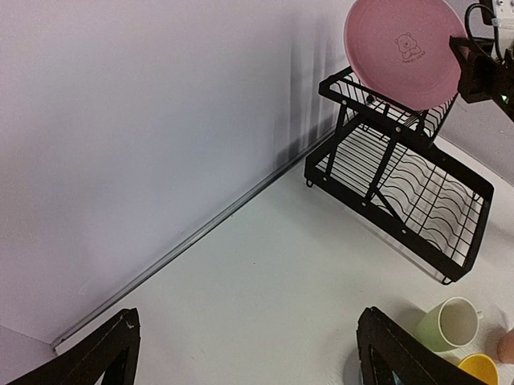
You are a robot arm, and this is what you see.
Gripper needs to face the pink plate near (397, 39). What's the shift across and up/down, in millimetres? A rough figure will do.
Right by 219 mm / up by 149 mm
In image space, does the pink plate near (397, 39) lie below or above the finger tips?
Above
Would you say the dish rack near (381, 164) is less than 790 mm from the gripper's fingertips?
Yep
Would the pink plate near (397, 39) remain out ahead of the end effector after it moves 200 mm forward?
Yep
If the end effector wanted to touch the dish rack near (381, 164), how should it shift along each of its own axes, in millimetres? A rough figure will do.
Right by 215 mm / down by 52 mm / forward by 328 mm
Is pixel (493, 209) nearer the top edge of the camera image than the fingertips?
Yep
